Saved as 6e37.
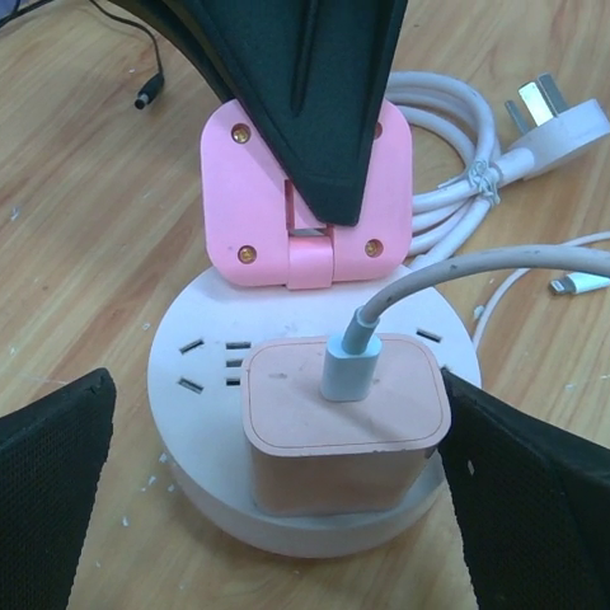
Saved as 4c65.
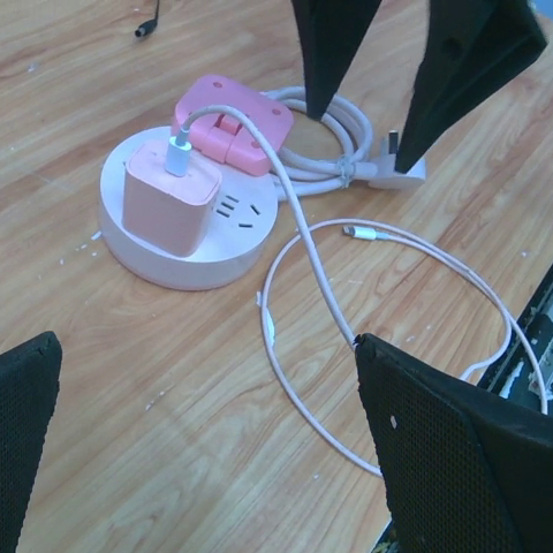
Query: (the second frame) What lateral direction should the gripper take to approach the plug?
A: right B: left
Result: B: left
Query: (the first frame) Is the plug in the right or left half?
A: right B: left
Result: A: right
